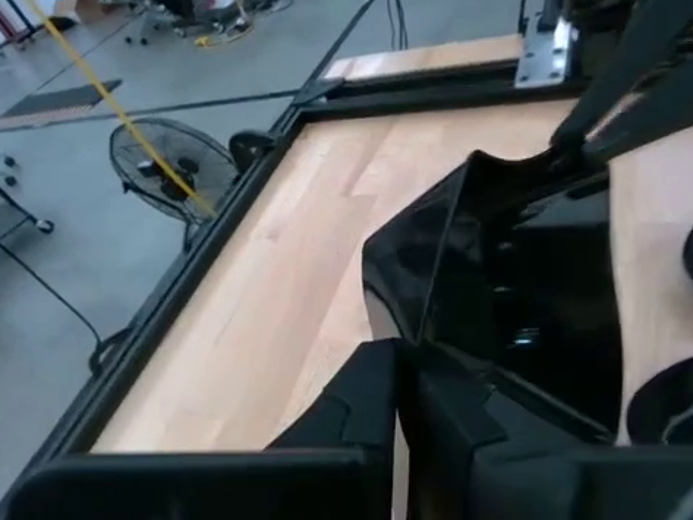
For the point at (43, 240) and the point at (692, 123), which is farther from the camera? -> The point at (43, 240).
Please tell me whether the point at (301, 21) or the point at (440, 447) is farther from the camera. -> The point at (301, 21).
how far is the point at (178, 128) from the point at (692, 123) in real life -> Approx. 1.68 meters.
If I drew a straight line from the point at (43, 240) to the point at (440, 447), how long would it be? -> Approx. 3.07 meters.
